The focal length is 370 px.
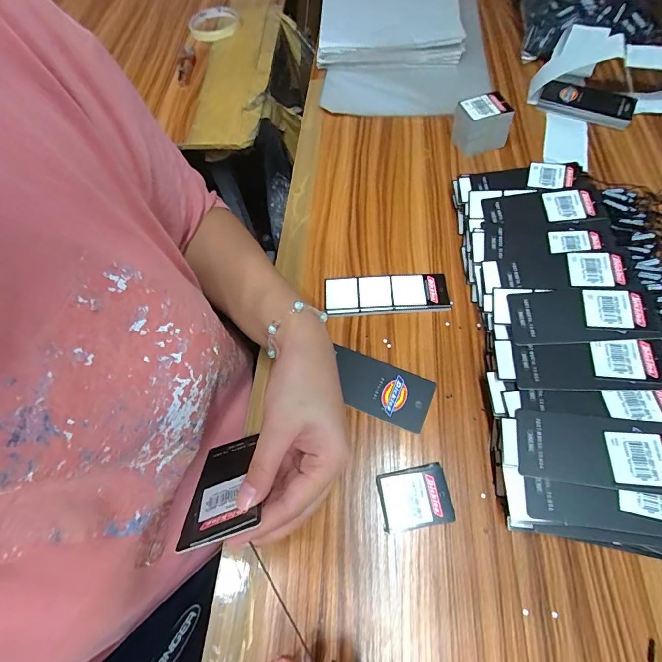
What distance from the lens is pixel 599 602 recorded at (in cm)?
25.1

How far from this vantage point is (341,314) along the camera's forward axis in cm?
36.1

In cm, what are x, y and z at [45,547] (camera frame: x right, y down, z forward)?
(-13.5, 10.3, 17.7)

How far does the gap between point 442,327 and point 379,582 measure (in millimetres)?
214

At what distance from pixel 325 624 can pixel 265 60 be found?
2.324 ft

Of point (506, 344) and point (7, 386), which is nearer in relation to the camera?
point (7, 386)

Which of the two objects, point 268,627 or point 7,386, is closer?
point 7,386

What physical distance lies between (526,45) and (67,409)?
28.36 inches

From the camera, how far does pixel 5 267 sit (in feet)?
0.495

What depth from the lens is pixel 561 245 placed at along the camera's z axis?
0.343 meters

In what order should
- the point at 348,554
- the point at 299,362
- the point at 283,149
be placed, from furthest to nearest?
1. the point at 283,149
2. the point at 348,554
3. the point at 299,362

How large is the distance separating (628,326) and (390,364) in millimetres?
192

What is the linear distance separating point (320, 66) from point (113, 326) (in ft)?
1.799

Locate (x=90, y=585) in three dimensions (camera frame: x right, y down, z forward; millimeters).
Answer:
(-124, 131, 192)

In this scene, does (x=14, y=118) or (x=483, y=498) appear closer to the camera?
(x=14, y=118)

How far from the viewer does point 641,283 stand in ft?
1.108

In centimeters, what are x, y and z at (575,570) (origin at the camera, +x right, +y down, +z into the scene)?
(17.1, 16.7, 25.9)

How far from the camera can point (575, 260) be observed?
0.331m

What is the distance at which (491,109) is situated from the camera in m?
0.414

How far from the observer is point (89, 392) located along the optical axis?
18.4 centimetres

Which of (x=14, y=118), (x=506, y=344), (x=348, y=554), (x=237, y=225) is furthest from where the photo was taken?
(x=237, y=225)

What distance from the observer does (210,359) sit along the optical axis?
0.837 ft

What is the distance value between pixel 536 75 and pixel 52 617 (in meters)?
0.705
